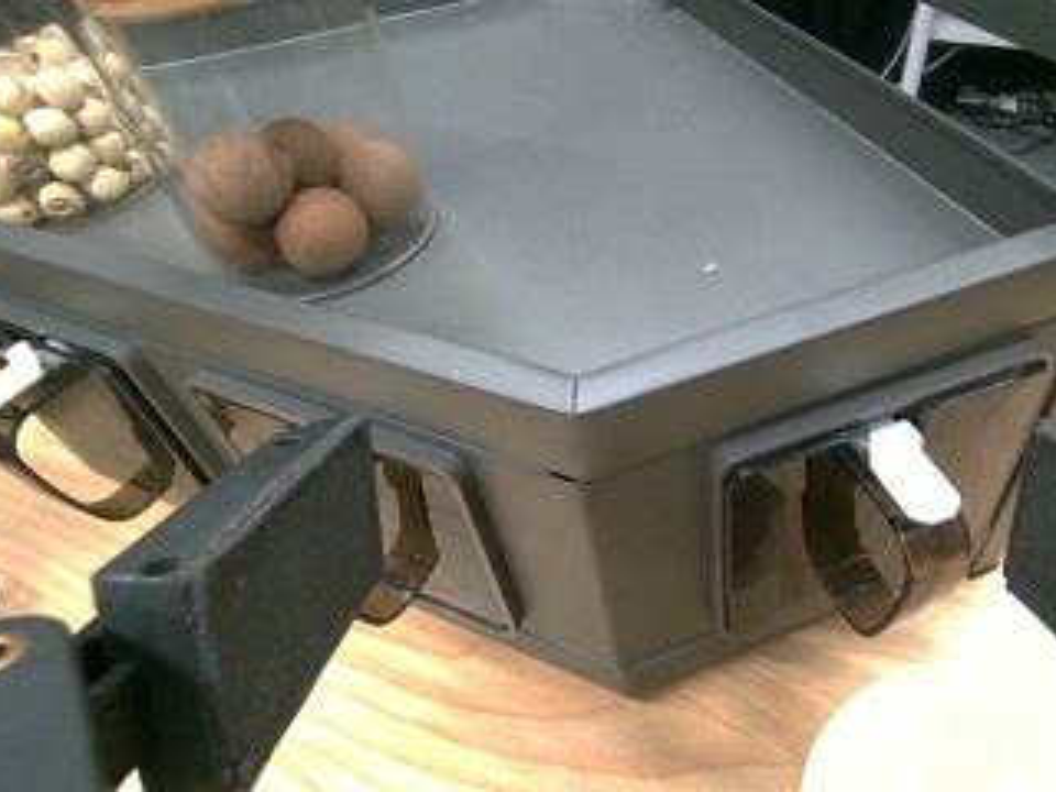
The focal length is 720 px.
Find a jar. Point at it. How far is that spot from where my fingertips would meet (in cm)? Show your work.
Where the fingertips would meet: at (685, 437), depth ≈ 11.2 cm
Jar: at (268, 120), depth ≈ 15.9 cm
Ahead = object depth − fingertip depth = 15.9 − 11.2 = 4.7 cm
Right of the fingertips ≈ -8.9 cm
Down from the fingertips ≈ -6.8 cm
Distance = √(ahead² + right² + down²) = √(4.7² + (-8.9)² + (-6.8)²) = 12.1 cm
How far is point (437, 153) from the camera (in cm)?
24.0
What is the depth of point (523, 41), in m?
0.308
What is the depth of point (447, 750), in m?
0.222
